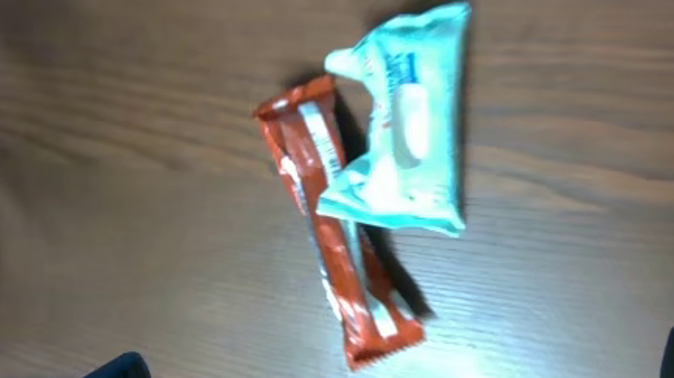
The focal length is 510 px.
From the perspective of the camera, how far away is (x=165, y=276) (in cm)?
38.4

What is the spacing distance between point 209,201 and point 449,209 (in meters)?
0.172

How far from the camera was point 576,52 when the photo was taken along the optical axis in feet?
0.843

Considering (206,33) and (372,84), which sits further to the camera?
(206,33)

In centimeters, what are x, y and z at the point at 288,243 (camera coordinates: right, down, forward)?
(-3.1, 3.6, 34.1)

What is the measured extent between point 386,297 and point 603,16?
0.636ft

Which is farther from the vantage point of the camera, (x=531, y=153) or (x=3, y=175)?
(x=3, y=175)

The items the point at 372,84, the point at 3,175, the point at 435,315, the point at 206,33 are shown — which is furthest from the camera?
the point at 3,175

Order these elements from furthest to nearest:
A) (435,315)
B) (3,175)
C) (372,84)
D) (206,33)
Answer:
(3,175), (206,33), (435,315), (372,84)

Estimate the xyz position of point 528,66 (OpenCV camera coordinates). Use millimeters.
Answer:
(105, -67, 267)

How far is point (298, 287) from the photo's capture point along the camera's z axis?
0.344 meters

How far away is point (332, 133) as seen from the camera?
0.969 ft

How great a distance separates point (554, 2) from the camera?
0.845 ft

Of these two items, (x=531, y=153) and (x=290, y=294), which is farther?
(x=290, y=294)

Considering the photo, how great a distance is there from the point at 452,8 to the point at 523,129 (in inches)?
3.02

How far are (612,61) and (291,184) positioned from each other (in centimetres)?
18.9

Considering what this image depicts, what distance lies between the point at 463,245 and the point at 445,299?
37 mm

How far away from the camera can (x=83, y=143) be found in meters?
0.393

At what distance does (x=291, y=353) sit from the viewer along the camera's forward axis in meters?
0.354

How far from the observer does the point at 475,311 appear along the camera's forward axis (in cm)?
29.9

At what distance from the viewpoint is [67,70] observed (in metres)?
0.388

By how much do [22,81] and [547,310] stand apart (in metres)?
0.407

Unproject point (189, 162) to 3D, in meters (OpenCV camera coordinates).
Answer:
(-0.100, -0.018, 0.361)
